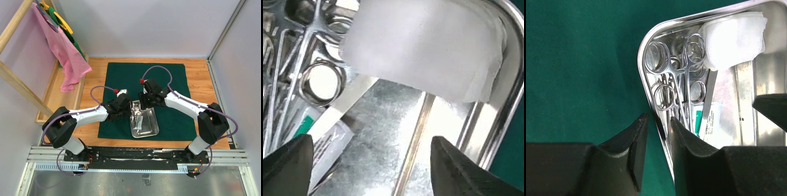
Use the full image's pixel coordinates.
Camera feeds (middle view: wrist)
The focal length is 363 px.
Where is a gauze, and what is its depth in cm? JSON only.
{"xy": [421, 41], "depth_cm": 17.8}
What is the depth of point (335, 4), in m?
0.195
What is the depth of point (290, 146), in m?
0.130
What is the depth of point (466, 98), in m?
0.187
